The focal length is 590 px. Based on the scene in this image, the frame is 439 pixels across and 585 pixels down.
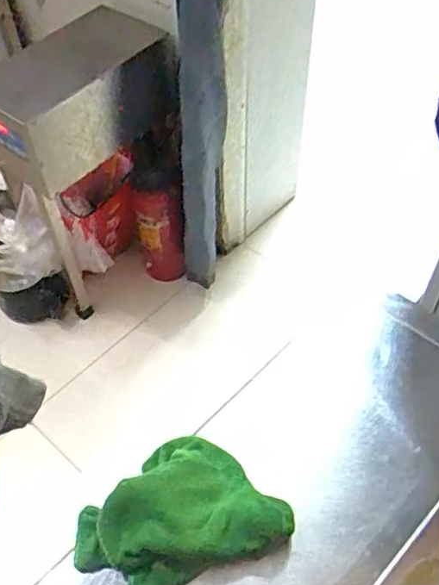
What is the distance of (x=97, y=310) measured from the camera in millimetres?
1742

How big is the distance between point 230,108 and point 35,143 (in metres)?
0.47

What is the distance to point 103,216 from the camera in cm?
172.2

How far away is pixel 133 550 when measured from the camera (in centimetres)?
45.3

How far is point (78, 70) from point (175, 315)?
701 millimetres

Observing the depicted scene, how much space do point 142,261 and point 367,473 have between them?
50.31 inches

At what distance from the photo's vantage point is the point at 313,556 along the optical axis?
474 mm

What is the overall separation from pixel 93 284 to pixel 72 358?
0.761 ft

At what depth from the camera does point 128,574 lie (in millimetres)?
452

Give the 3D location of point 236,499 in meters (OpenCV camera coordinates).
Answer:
(0.014, 0.174, 0.481)

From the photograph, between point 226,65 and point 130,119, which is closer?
point 226,65

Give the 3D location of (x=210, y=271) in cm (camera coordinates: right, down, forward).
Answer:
(-2.7, -5.5, 166.7)

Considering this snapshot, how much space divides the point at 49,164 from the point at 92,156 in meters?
0.12

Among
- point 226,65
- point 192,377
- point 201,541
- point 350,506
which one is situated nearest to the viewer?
point 201,541

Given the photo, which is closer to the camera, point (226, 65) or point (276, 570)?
point (276, 570)

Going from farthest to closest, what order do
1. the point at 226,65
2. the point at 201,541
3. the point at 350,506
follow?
the point at 226,65 > the point at 350,506 > the point at 201,541

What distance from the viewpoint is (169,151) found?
154.7cm

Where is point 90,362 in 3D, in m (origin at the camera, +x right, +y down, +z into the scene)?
(-0.389, 0.211, 1.730)

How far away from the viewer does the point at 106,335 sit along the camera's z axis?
1733 millimetres

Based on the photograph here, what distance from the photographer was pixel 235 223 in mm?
1822

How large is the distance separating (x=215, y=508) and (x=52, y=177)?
3.120ft

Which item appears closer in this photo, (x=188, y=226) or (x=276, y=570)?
(x=276, y=570)

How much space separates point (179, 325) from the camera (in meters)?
1.73
